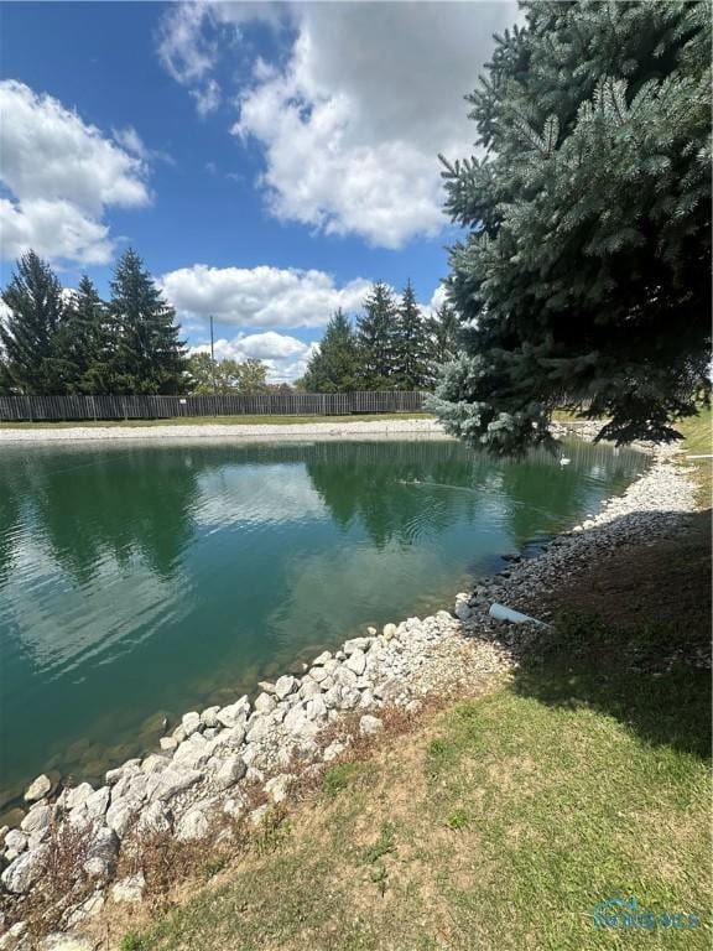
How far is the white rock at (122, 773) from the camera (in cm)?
431.2
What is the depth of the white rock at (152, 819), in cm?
353.9
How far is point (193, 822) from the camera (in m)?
3.428
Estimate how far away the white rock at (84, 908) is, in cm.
288.5
